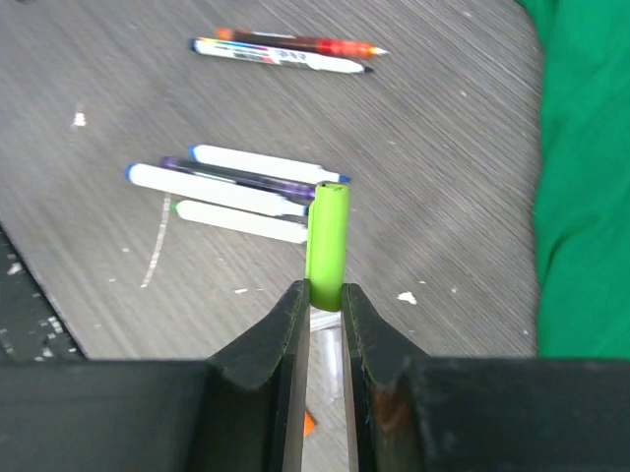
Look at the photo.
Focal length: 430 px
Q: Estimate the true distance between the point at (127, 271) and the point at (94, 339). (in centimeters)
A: Approx. 5.2cm.
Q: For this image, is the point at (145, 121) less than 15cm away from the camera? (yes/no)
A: No.
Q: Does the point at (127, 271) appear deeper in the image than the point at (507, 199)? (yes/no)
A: Yes.
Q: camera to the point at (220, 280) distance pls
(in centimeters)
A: Approx. 28.2cm.
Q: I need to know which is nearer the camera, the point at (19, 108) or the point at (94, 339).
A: The point at (94, 339).
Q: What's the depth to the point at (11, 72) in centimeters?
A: Approx. 35.7cm.
